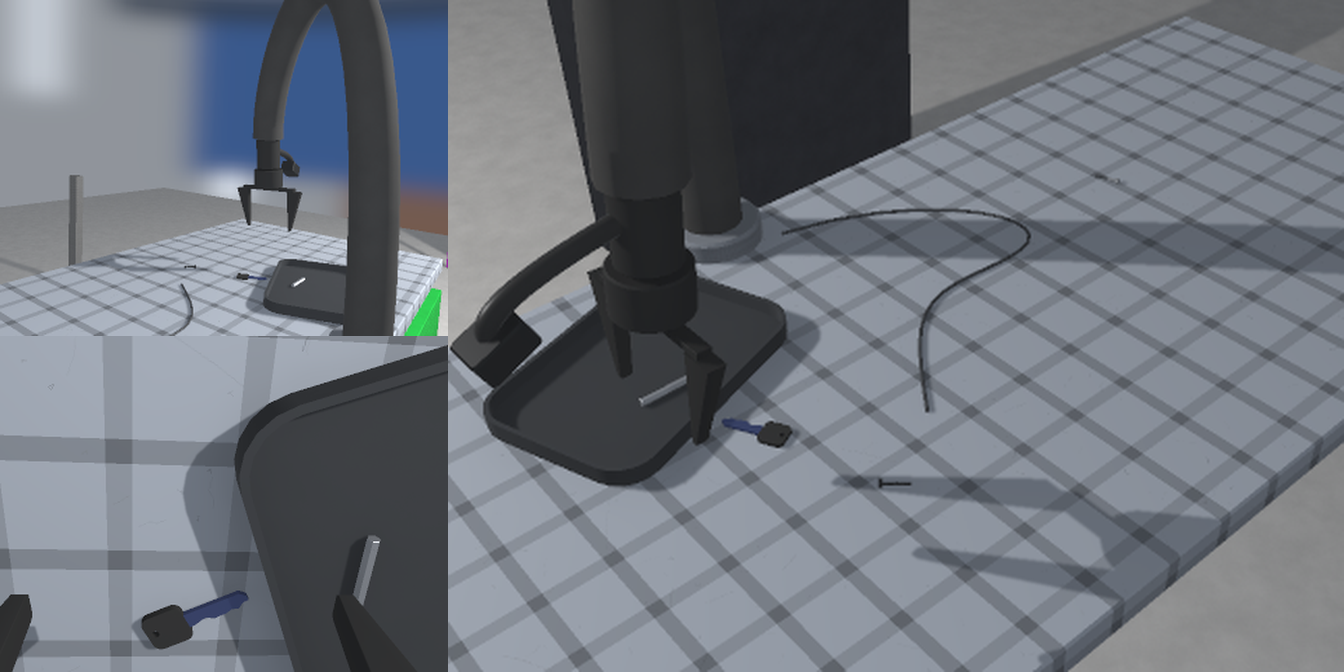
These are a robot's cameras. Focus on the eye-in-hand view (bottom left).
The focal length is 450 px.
the spot at pixel x=165, y=589 depth (from camera) - 226 mm.
the key at x=181, y=622 depth beyond the spot at pixel x=168, y=402 - 53 mm.
farther from viewpoint the spot at pixel x=319, y=488 vs the spot at pixel x=325, y=642 - The spot at pixel x=325, y=642.
the spot at pixel x=217, y=609 camera range - 231 mm.
the spot at pixel x=182, y=544 distance from lens - 214 mm.
